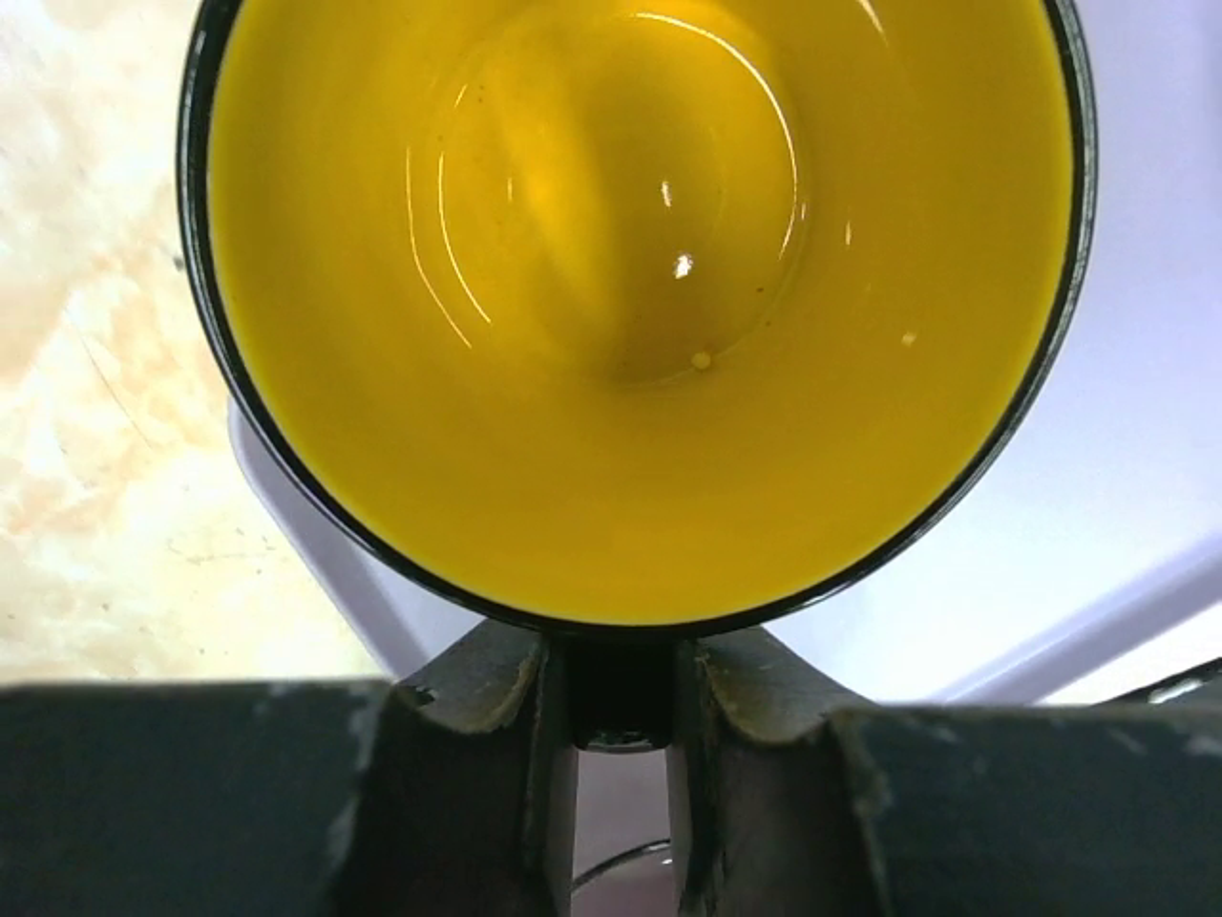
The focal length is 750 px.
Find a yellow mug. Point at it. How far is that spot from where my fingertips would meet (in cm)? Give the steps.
Where the fingertips would meet: at (625, 556), depth ≈ 14.9 cm
Yellow mug: at (634, 310), depth ≈ 15.3 cm
Ahead = object depth − fingertip depth = 15.3 − 14.9 = 0.4 cm
Right of the fingertips ≈ 0.2 cm
Down from the fingertips ≈ -5.0 cm
Total distance = √(ahead² + right² + down²) = √(0.4² + 0.2² + (-5.0)²) = 5.0 cm
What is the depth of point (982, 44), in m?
0.08
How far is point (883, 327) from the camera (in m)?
0.11
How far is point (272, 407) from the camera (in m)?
0.08
